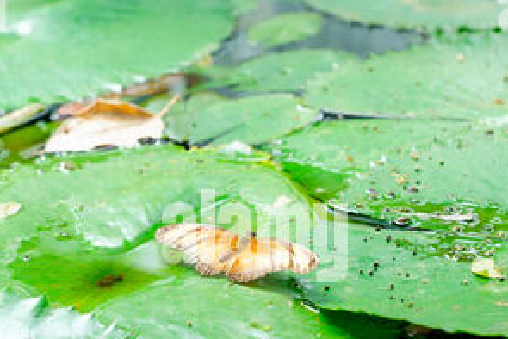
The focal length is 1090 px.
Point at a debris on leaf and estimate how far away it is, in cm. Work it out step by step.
Location: (105, 126)
Edges: (50, 136), (176, 100)
Span in pixels = sqrt((176 - 50)^2 + (136 - 100)^2) = 131 px
Real span ≈ 8.0 cm
Depth = focal length * real span / span in pixels = 1090 * 8.0 / 131 = 66.6 cm
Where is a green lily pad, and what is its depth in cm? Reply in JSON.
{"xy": [133, 274], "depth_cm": 50.4}
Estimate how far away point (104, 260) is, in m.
0.514
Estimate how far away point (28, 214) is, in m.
0.546
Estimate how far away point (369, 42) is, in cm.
80.4
